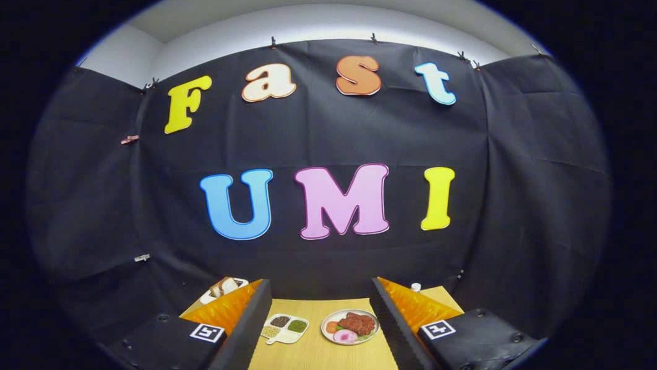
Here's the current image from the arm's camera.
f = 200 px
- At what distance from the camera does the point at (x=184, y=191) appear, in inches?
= 29.8
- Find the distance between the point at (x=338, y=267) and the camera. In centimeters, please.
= 80.5
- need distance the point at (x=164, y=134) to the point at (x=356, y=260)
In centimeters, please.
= 114.1
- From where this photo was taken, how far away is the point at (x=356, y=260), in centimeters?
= 80.6
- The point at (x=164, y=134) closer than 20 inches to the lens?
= No.
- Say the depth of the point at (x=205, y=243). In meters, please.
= 0.789
